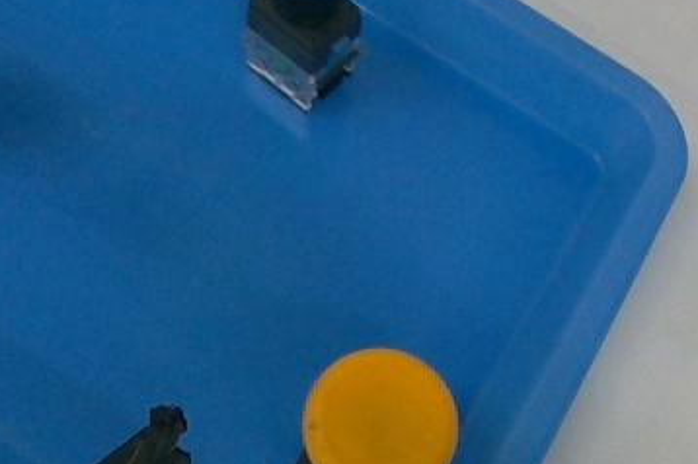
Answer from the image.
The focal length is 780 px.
Please provide the x, y, z coordinates, in mm, of the yellow button in a frame centered at the closed fingertips of the gripper and aligned with the camera (x right, y down, z forward). (-22, 10, 86)
